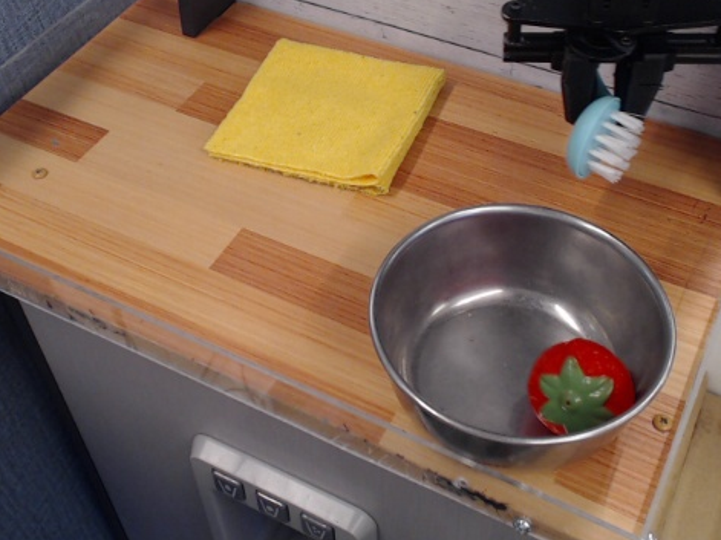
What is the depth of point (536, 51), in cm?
43.4
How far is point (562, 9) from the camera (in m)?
0.417
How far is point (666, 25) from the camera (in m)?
0.407
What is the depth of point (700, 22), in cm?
40.7
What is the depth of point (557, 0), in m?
0.421
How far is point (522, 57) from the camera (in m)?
0.437
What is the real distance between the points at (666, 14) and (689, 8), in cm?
1.1
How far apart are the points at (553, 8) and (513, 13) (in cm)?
1.8
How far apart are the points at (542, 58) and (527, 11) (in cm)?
2.8
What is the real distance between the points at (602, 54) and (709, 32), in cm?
4.9
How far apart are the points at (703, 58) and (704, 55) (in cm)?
0.2
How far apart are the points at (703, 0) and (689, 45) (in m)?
0.021
